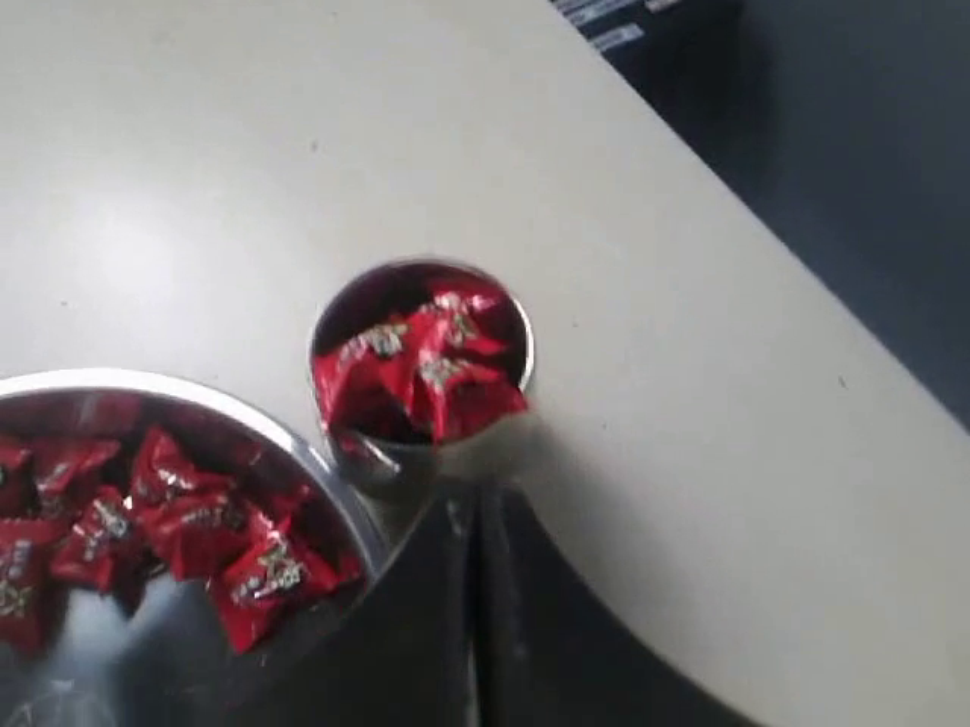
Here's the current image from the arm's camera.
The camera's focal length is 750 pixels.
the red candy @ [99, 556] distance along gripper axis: 104 mm.
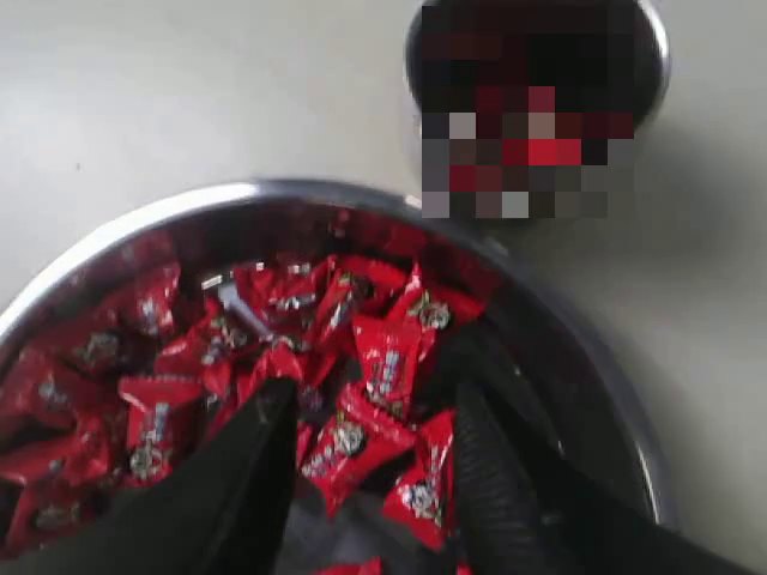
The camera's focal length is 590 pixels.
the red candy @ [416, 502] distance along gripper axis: 48 mm.
